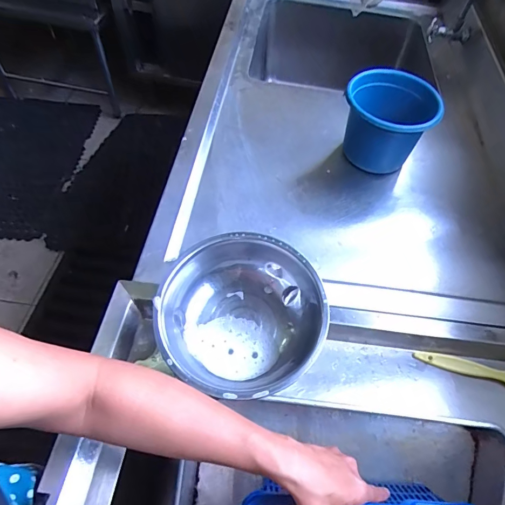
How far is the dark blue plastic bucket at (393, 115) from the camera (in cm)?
74.7
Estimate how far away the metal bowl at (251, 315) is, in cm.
52.6
